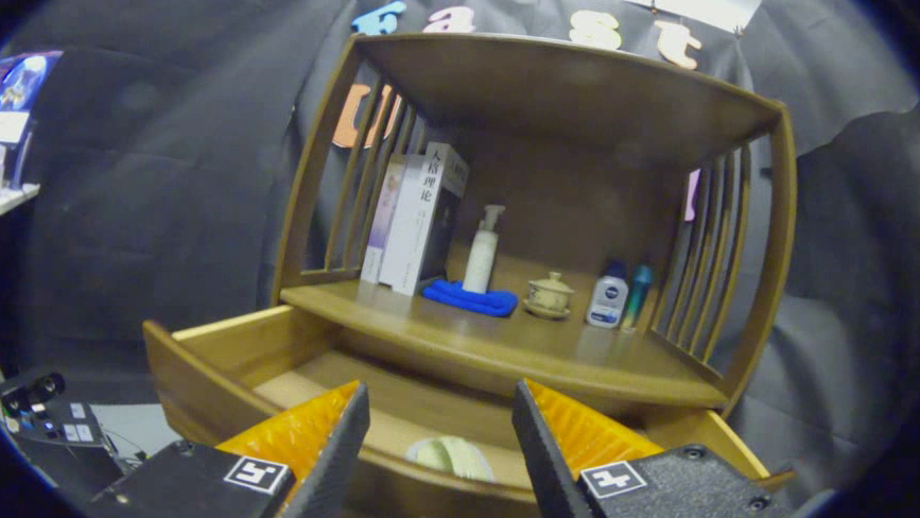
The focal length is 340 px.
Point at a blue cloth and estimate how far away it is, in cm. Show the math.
Pixel: (491, 303)
Endpoints: (424, 287), (515, 307)
Span in pixels = √((515 − 424)² + (307 − 287)²) = 93 px
Real span ≈ 14.5 cm
Distance = focal length × real span / span in pixels = 340 × 14.5 / 93 = 53.0 cm
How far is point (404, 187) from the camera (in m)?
0.54
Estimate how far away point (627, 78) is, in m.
0.32
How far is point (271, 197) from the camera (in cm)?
117.6
